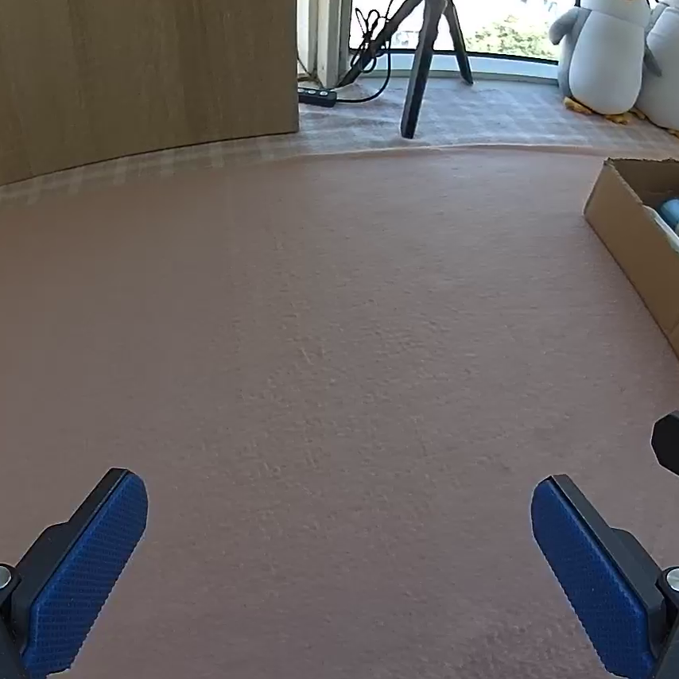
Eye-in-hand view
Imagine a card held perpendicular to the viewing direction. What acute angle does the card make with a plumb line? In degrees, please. 54
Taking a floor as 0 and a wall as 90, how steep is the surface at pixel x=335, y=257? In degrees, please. 0
